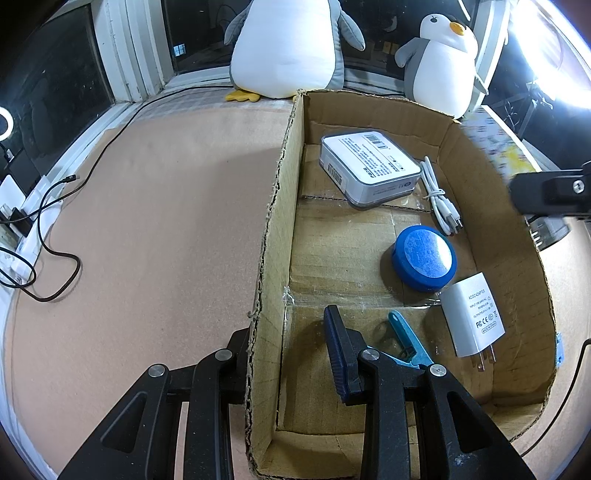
How far is the blue round lid at (x=425, y=258) to the spot at pixel (x=480, y=310)? I need it in cm. Reply in plain English.

distance from the blue round lid at (x=425, y=258) to the spot at pixel (x=480, y=310) is roughly 5.3 cm

At which pixel can you see a white plug adapter, and how far away, in cm?

(x=473, y=318), 10.1 cm

What's the z-distance of the blue clip from the camera? I need it in cm. Reply in plain English.

Relative to the camera, the blue clip sits at a depth of 11.0 cm.

From where the camera stands, is the spot at pixel (x=342, y=121) or the white flat case closer? Reply in plain English.

Of the spot at pixel (x=342, y=121) and the white flat case, the one in front from the camera's view is the white flat case.

